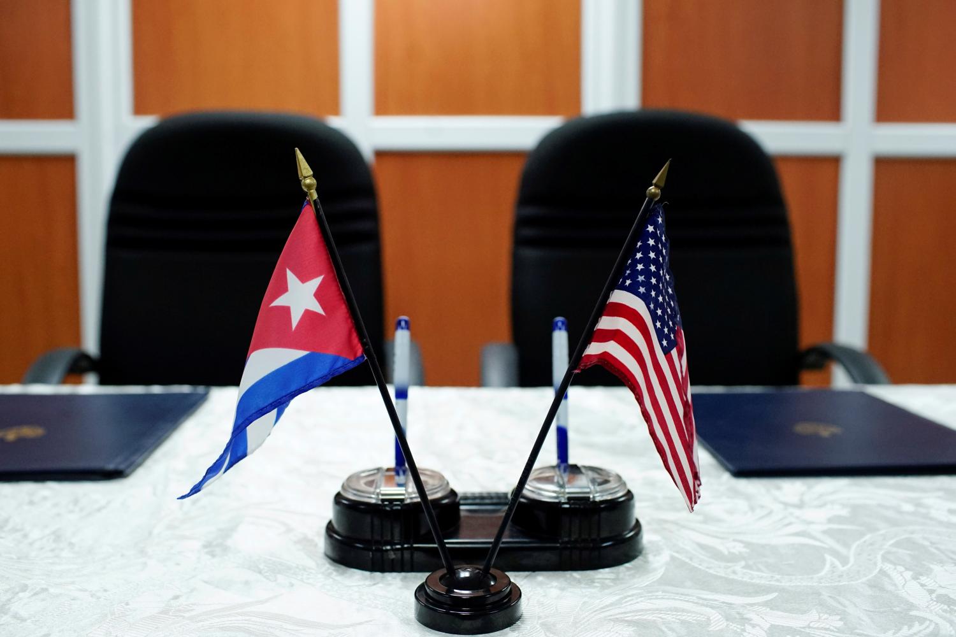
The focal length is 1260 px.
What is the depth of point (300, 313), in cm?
90.6
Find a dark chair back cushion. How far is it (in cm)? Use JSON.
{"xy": [699, 231], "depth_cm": 214.5}
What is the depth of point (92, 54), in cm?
299.9
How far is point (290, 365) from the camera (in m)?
0.909
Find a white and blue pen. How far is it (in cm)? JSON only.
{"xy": [401, 388], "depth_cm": 101.7}
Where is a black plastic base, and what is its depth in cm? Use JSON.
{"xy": [477, 528], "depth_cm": 101.0}
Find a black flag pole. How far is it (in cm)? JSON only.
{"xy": [370, 357], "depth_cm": 89.4}
